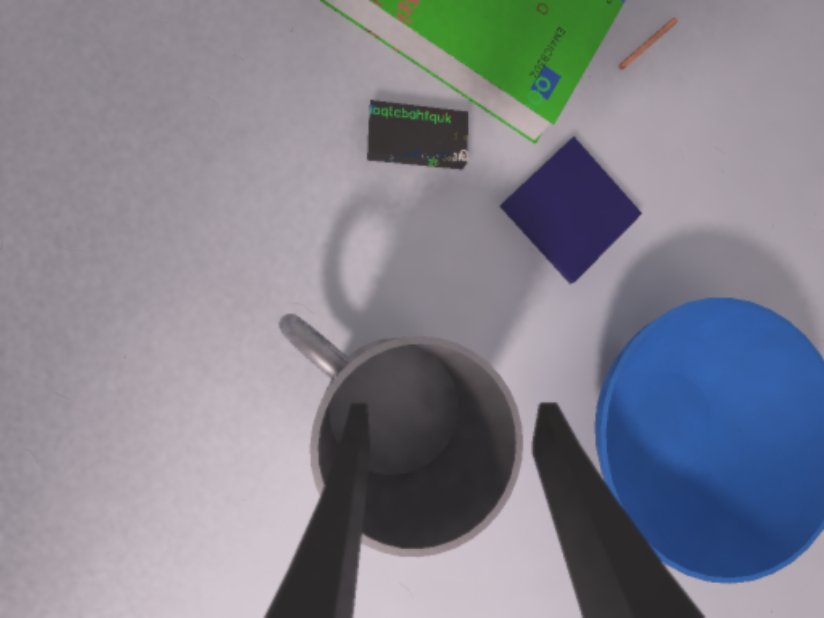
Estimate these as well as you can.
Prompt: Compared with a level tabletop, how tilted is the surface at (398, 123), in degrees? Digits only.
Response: 0

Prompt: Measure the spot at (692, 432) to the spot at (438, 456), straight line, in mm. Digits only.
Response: 175

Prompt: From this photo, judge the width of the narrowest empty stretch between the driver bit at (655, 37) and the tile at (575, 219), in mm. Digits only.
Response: 68

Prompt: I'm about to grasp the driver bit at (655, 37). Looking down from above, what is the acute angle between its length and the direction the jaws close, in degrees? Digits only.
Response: 42

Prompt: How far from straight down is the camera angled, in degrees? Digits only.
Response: 10

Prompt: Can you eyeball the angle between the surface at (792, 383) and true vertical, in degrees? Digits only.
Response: 29

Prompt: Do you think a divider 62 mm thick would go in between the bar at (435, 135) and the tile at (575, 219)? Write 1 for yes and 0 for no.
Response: 0

